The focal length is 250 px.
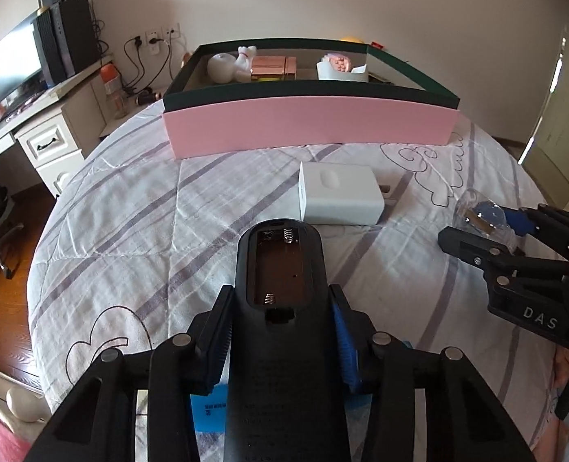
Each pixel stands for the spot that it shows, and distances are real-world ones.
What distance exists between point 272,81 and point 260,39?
22.9 cm

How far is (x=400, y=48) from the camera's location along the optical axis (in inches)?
41.80

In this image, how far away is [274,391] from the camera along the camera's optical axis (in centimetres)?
7.4

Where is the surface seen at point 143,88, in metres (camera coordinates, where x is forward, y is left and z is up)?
(0.984, 0.717, 0.730)

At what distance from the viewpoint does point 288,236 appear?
12.7 cm

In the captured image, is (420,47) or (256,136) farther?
(420,47)

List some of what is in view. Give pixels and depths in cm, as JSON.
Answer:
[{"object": "bottle", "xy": [476, 214], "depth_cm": 13.7}, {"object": "black remote", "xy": [281, 252], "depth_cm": 12.2}, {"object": "white charger plug", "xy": [340, 193], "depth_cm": 14.3}, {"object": "round quilted table", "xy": [122, 224], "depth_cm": 14.7}]

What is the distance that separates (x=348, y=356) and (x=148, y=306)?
101mm

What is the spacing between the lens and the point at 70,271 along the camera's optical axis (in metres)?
0.12

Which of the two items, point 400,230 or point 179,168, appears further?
point 179,168

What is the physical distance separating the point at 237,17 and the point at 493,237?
4.217 ft

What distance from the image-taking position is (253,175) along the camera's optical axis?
0.18m

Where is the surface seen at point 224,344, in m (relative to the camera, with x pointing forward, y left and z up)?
(0.087, 0.023, -0.044)

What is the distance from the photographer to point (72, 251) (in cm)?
13.1

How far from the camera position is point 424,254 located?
14.0 cm

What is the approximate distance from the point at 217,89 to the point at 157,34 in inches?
46.63

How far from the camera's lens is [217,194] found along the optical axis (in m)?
0.17

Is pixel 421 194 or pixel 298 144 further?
pixel 298 144
